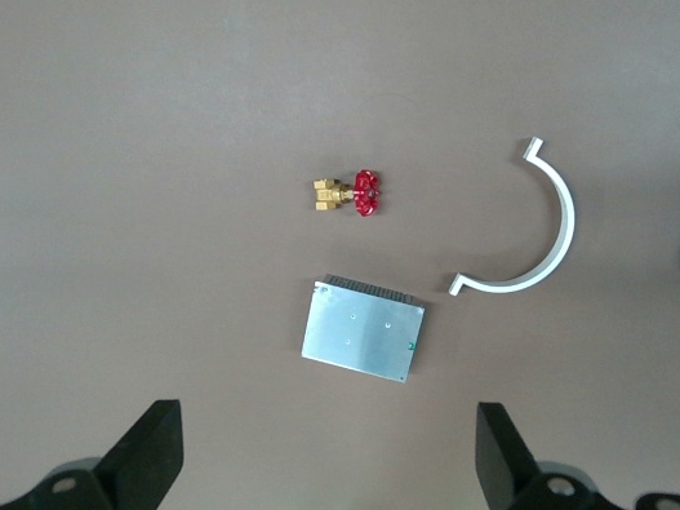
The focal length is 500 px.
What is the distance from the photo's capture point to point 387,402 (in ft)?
2.122

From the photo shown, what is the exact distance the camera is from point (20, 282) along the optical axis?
27.29 inches

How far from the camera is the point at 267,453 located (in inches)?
27.38

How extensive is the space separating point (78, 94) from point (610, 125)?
2.048ft

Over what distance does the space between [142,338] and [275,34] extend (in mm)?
428

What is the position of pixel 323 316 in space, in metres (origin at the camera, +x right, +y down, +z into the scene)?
(-0.019, 0.073, 0.594)

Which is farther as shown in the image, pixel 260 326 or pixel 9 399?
pixel 9 399

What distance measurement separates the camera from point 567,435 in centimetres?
61.8

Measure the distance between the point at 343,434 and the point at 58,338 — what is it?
414 millimetres

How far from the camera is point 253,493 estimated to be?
71.5 centimetres

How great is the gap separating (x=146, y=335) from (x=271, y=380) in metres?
0.179

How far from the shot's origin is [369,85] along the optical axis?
0.557m

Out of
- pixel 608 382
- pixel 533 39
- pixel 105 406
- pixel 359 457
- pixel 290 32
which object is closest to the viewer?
pixel 533 39

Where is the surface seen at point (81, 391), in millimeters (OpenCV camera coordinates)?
(-363, 192, 721)

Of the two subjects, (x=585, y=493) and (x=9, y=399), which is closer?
(x=585, y=493)

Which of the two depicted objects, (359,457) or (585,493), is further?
(359,457)

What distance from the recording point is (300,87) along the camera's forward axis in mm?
570

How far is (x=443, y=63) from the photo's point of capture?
539 millimetres

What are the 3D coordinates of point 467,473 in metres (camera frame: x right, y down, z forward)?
(0.167, 0.285, 0.653)

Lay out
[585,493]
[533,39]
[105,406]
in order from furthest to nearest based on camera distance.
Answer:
[105,406] → [533,39] → [585,493]

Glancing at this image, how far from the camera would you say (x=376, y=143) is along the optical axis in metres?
0.572

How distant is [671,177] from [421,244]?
28.3cm

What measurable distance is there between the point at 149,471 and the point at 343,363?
48.1 centimetres
